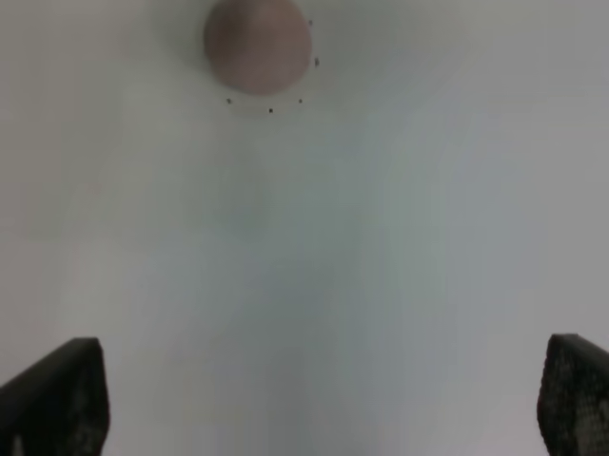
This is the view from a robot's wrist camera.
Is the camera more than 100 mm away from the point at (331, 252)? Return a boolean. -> true
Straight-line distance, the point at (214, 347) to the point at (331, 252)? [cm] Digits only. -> 9.2
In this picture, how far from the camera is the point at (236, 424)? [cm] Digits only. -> 33.8
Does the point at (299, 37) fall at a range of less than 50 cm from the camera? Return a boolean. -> true
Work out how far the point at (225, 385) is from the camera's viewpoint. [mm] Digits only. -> 343
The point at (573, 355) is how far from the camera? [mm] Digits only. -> 108
